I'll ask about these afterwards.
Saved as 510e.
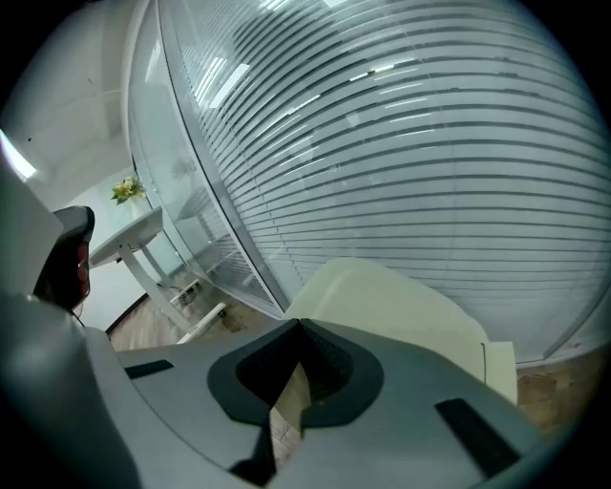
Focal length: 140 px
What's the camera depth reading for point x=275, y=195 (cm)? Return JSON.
{"value_cm": 29.7}
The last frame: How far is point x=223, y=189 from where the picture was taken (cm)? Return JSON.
{"value_cm": 37.4}
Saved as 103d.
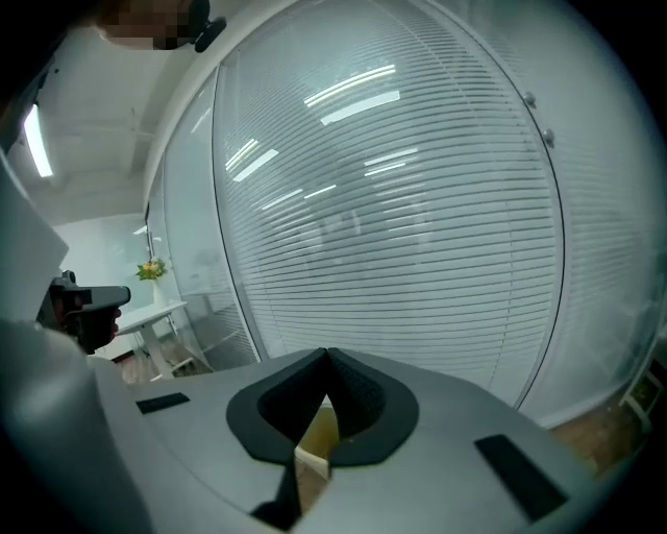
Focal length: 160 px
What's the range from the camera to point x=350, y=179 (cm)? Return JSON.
{"value_cm": 32.5}
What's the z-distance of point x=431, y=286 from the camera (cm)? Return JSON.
{"value_cm": 30.5}
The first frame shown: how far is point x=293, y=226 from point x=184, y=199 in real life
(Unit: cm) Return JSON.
{"value_cm": 56.8}
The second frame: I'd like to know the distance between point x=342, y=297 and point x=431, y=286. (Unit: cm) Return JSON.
{"value_cm": 21.8}
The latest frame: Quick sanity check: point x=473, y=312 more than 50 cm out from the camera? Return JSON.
{"value": false}
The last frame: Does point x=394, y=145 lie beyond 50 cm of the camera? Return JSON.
{"value": false}
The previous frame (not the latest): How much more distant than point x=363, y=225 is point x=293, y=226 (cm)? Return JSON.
{"value_cm": 9.1}
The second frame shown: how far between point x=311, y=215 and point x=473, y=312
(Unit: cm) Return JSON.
{"value_cm": 45.0}
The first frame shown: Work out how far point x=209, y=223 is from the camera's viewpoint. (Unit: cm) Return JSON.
{"value_cm": 50.4}
